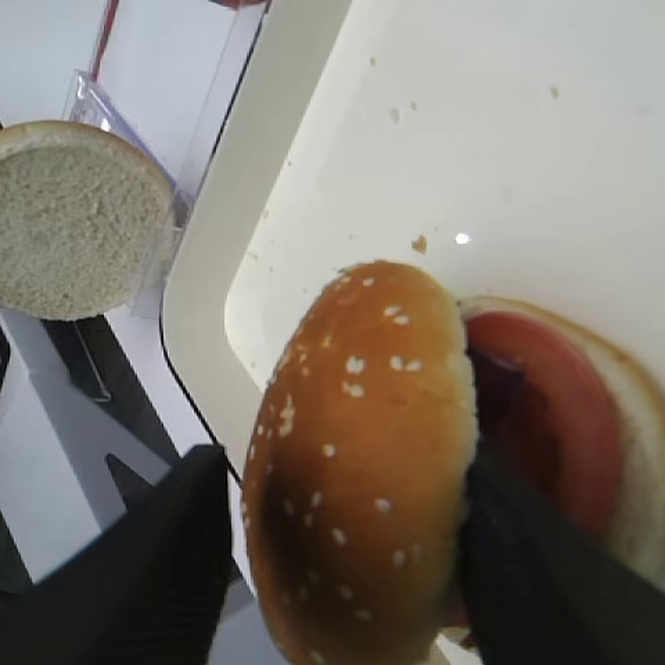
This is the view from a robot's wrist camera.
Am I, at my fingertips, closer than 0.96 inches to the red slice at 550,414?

no

